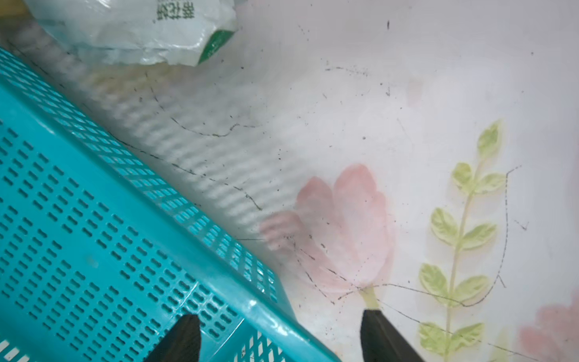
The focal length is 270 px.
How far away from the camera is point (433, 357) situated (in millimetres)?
242

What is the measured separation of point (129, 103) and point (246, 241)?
14.1 cm

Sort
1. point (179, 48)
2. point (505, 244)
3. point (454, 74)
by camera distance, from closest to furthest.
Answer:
point (179, 48)
point (454, 74)
point (505, 244)

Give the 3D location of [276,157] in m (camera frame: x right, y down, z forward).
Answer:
(-0.011, -0.017, 0.212)

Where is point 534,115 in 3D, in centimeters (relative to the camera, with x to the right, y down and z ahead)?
(18.2, -4.6, 20.5)

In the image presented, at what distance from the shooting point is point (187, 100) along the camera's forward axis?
0.20m

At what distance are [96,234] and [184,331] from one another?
183mm

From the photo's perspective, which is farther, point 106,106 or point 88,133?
point 106,106

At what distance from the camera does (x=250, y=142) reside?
0.21m

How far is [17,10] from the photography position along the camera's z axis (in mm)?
163

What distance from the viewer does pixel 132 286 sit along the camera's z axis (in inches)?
8.74

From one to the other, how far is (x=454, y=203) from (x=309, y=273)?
5.06 inches

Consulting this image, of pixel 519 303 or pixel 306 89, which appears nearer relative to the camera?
pixel 306 89

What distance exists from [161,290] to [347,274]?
0.16 metres

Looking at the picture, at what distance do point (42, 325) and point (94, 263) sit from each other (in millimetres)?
73

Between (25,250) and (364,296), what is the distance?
290mm

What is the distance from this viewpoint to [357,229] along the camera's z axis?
0.22 m

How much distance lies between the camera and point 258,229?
0.22 meters

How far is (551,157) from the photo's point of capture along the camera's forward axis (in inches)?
8.29

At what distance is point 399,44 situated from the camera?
0.20 m

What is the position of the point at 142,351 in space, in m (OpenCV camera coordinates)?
(-0.130, 0.141, 0.232)

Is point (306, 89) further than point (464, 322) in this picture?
No

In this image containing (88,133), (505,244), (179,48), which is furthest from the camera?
(505,244)
